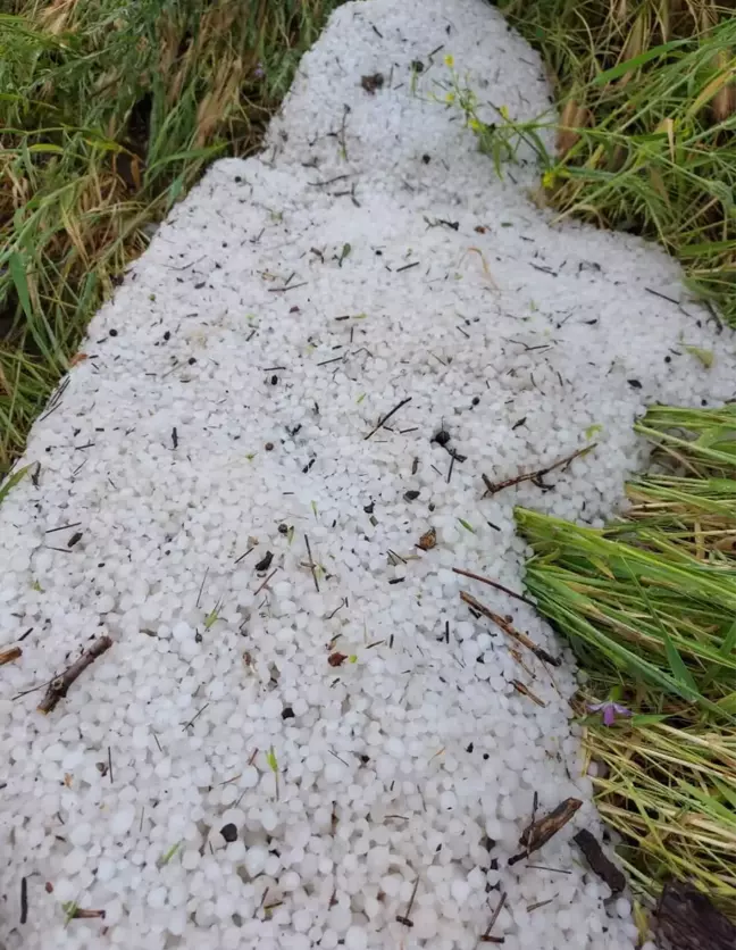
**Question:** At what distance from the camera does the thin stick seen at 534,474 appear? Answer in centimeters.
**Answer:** 66.0

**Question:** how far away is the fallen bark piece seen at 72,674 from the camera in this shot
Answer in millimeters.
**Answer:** 582

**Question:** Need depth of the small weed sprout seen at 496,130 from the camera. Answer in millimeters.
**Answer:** 786

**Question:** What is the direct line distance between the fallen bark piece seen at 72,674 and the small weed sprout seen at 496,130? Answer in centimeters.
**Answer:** 55.5

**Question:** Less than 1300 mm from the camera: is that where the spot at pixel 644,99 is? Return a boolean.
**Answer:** true

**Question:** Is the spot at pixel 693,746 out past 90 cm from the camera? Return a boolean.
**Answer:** false

